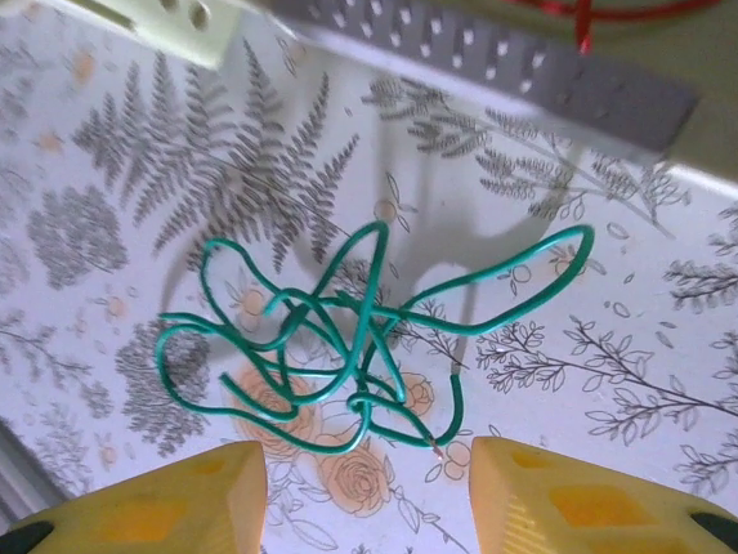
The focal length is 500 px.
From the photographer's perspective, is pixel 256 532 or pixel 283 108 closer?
pixel 256 532

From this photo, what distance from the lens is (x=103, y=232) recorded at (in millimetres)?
240

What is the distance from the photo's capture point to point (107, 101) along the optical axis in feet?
0.782

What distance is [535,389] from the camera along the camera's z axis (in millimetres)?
161

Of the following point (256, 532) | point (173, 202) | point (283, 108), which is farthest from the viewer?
point (173, 202)

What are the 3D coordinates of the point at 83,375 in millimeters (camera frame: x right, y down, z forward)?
(-142, 49, 247)

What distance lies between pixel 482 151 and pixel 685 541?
0.130 meters

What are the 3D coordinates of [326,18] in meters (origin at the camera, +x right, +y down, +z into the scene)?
(-0.008, -0.050, 0.095)

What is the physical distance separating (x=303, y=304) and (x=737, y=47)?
0.153m

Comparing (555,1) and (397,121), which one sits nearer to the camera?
(555,1)

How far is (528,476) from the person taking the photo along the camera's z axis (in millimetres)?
75

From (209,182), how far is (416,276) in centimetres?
10.1

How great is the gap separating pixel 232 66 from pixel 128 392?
0.509ft

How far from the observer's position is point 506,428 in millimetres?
165

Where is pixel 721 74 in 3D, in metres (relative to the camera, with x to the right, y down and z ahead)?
(0.097, -0.056, 0.137)

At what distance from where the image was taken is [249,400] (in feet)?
0.671

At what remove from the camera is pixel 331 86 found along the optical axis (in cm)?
18.9

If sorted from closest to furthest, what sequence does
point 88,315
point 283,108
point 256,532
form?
point 256,532
point 283,108
point 88,315

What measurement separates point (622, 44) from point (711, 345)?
91 millimetres

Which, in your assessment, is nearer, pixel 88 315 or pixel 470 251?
pixel 470 251

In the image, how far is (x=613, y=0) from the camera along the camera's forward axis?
5.81 inches

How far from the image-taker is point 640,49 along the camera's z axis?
0.145m
